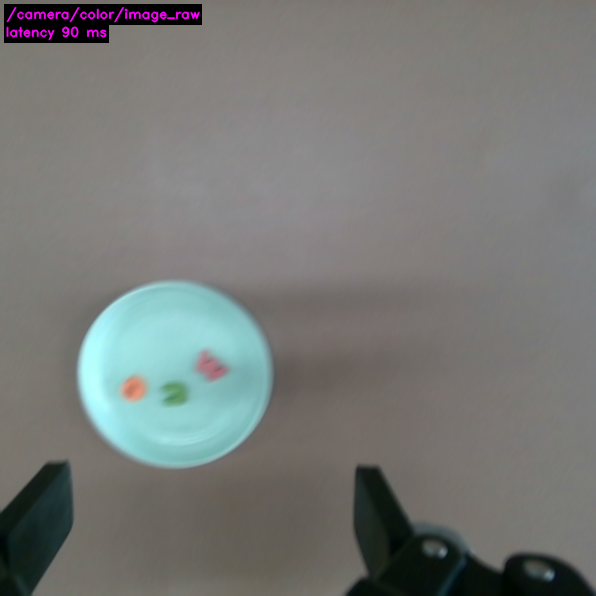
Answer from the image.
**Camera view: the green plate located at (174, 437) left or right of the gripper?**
Left

